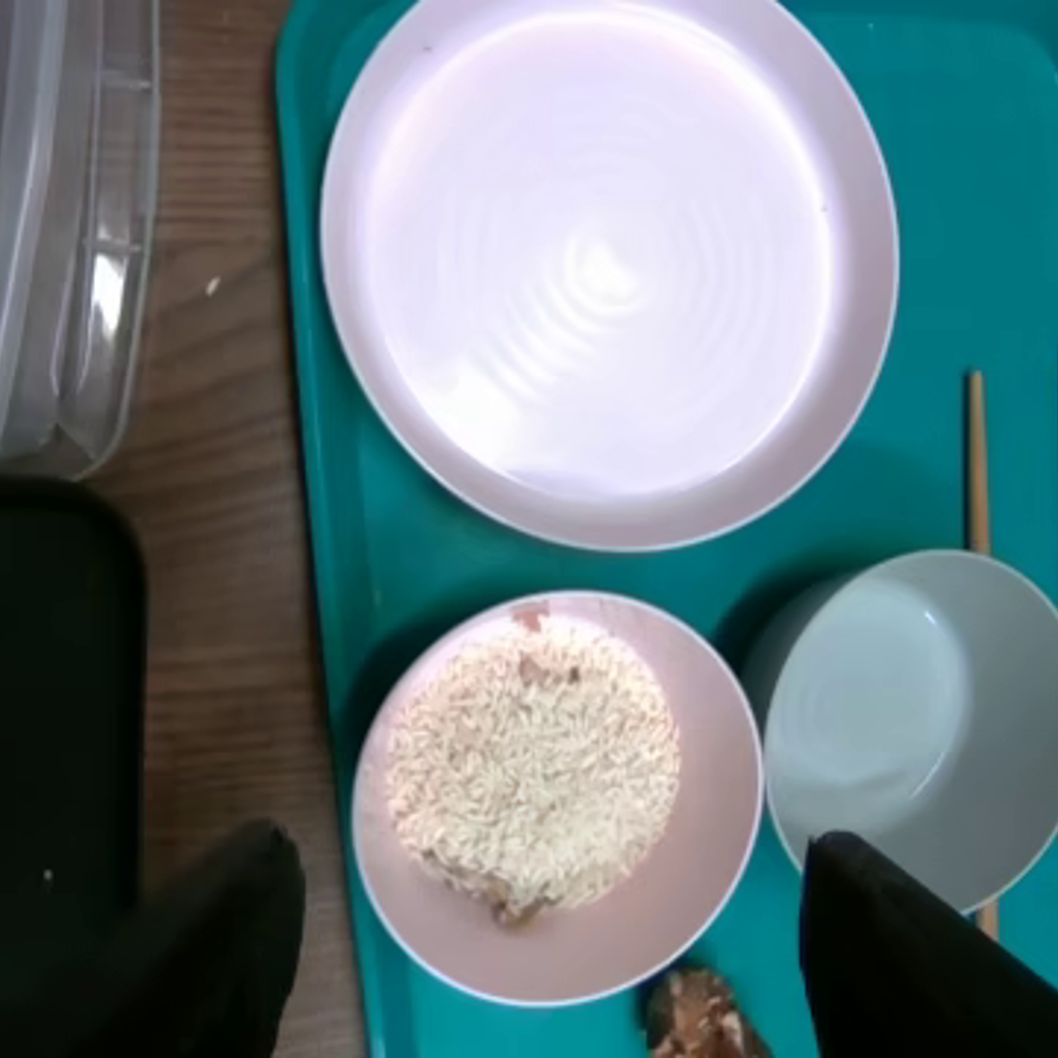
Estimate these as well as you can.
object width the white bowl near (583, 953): 5 inches
